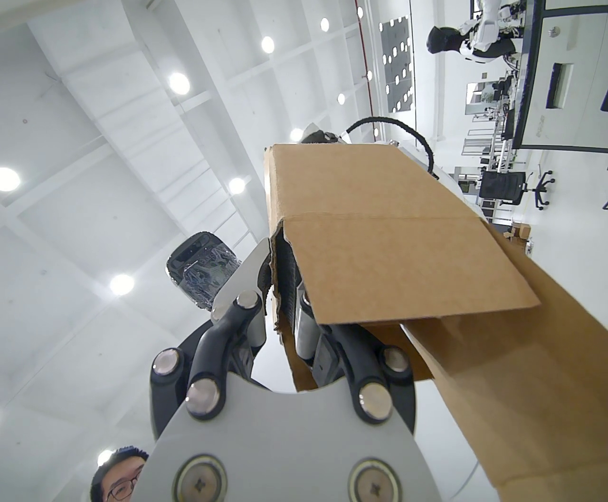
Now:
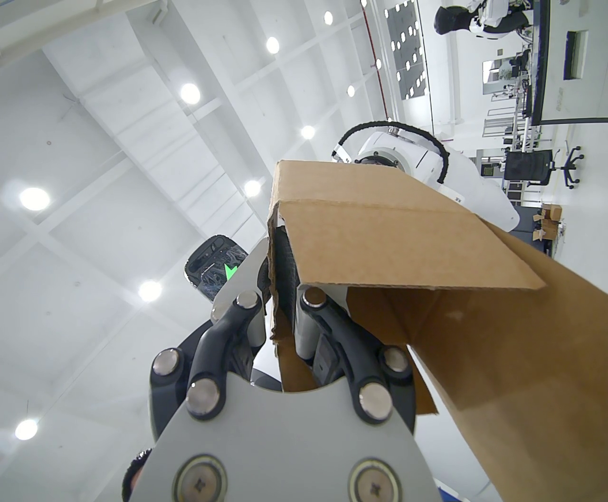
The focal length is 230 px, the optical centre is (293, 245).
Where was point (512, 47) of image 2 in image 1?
[496, 72]
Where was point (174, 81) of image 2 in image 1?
[163, 69]
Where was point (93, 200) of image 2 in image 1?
[66, 186]
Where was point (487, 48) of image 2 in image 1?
[472, 71]
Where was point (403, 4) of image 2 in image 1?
[398, 19]
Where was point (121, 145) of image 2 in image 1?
[102, 130]
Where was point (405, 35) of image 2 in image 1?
[397, 50]
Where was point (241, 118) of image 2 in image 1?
[230, 113]
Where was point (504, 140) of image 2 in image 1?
[481, 160]
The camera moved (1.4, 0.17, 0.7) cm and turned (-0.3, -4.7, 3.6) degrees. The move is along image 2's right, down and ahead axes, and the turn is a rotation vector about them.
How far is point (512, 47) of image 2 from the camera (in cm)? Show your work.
In image 1: (496, 72)
Lens distortion: too large to triangulate
Depth ≈ 475.8 cm
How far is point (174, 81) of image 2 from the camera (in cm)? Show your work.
In image 1: (163, 69)
Lens distortion: too large to triangulate
Depth ≈ 347.4 cm
